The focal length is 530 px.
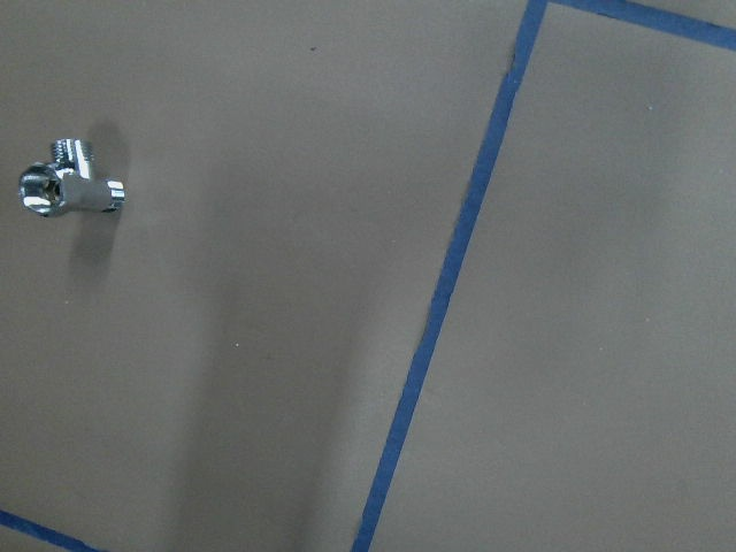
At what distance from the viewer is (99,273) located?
1.069ft

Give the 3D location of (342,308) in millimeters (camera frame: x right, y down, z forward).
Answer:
(-16, 20, 311)

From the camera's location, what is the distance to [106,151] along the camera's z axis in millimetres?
318

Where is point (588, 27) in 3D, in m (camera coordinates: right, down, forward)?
(0.116, -0.131, 0.281)

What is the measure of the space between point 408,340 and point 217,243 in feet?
0.415

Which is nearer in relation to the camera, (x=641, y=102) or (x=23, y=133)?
(x=641, y=102)

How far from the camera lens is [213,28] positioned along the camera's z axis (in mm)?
303

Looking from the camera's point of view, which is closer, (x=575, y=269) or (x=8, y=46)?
(x=575, y=269)

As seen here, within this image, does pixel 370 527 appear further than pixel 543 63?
Yes

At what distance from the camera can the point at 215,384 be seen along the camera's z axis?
1.065 feet

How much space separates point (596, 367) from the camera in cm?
29.8

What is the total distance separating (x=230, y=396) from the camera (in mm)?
324

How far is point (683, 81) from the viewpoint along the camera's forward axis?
0.914 feet

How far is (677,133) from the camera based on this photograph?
0.924 ft

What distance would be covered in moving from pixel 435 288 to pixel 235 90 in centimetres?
16.2

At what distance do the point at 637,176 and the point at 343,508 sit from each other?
25.5 cm

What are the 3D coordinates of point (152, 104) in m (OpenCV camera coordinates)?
(-0.127, -0.100, 0.312)

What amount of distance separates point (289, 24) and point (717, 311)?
0.284m

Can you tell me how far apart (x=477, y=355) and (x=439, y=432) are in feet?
0.168

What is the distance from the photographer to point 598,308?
0.295m

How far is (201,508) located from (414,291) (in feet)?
0.630
